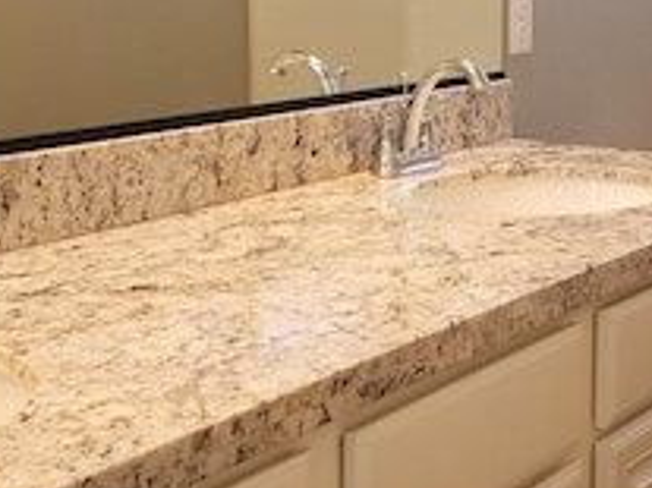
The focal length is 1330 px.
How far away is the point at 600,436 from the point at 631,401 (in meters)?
0.07

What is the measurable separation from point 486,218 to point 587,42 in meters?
0.74

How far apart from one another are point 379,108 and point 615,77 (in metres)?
0.69

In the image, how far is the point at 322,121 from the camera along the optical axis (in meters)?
1.84

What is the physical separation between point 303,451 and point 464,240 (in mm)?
478

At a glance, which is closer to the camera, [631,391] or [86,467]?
[86,467]

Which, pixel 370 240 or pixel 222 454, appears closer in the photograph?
pixel 222 454

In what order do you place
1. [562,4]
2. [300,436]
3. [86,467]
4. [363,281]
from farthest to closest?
[562,4]
[363,281]
[300,436]
[86,467]

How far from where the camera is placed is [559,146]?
2.18 meters

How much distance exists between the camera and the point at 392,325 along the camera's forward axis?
3.82ft

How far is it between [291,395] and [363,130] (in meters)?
0.95

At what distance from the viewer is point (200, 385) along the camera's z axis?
1.01m

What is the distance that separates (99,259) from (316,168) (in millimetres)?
511

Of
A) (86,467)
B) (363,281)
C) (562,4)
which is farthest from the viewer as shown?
(562,4)

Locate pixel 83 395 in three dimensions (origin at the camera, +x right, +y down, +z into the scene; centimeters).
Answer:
(-17, 11, 99)

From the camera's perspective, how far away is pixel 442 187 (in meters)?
1.87

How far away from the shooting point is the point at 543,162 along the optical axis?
6.50 ft

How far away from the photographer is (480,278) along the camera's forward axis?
1320mm

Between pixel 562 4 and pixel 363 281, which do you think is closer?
pixel 363 281

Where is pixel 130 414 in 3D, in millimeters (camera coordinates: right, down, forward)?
(-135, 117, 949)

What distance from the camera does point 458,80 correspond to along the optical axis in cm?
209

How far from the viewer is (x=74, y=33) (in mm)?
1489

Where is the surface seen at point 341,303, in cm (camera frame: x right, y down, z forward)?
(2, 5, 123)
